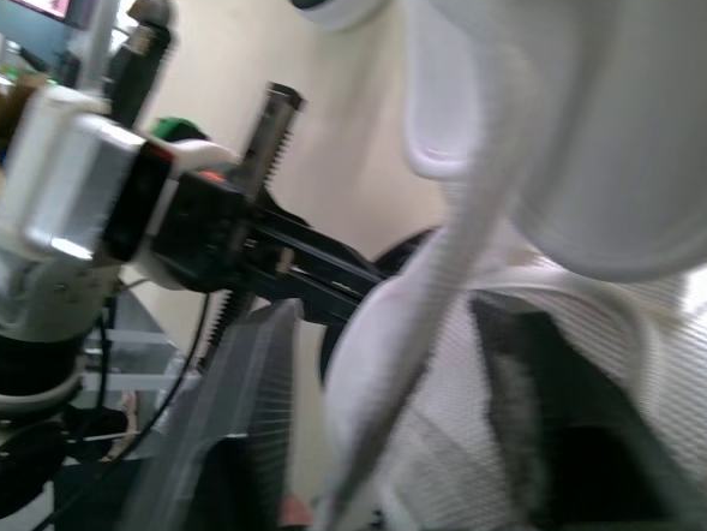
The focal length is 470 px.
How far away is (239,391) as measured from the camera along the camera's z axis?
67 mm

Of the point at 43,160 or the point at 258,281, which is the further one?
the point at 258,281

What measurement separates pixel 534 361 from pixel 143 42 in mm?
142

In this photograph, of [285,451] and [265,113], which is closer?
[285,451]

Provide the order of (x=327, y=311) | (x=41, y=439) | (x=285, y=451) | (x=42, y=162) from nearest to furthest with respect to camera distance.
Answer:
1. (x=285, y=451)
2. (x=42, y=162)
3. (x=327, y=311)
4. (x=41, y=439)

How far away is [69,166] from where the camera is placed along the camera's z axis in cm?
11.5

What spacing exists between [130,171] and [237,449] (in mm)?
101

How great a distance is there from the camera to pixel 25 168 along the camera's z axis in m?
0.112

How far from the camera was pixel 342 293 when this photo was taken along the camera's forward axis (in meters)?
0.160

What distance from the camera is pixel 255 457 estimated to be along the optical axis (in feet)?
0.203

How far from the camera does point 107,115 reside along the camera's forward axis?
12.6 centimetres

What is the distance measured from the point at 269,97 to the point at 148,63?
48mm

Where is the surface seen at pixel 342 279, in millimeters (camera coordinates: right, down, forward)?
(-4, 5, 161)

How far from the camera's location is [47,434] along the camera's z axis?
0.869 feet

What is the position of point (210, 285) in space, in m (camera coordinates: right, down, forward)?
(-0.050, 0.007, 0.161)

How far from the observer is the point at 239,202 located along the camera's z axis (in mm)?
160

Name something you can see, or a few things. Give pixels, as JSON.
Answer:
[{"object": "strap", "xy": [445, 293]}]
